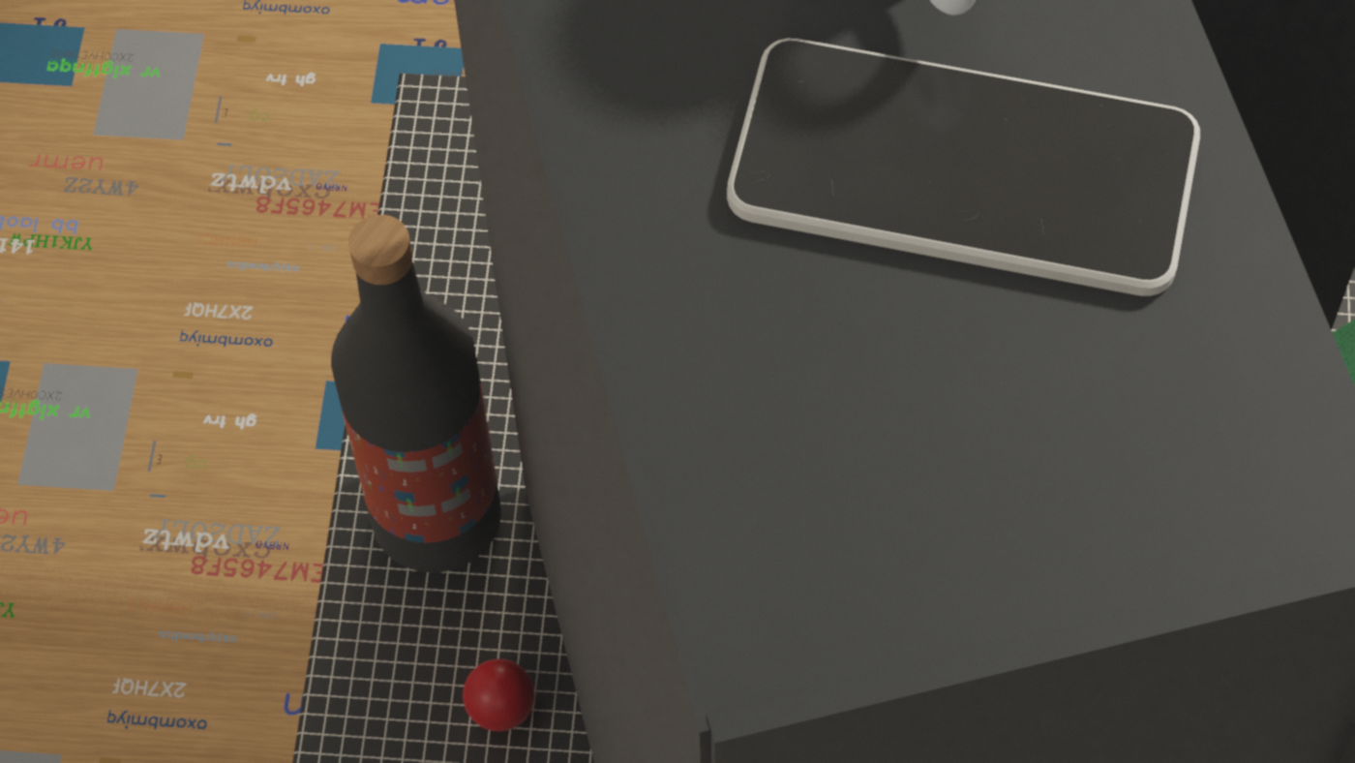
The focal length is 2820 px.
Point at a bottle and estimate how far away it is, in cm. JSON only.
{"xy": [414, 410], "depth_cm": 146.1}
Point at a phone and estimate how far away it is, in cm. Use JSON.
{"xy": [966, 166], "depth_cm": 92.2}
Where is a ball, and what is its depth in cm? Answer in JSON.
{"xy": [498, 695], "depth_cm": 154.8}
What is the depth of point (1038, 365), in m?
0.895
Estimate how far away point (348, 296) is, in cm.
242.6
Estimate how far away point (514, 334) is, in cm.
137.0
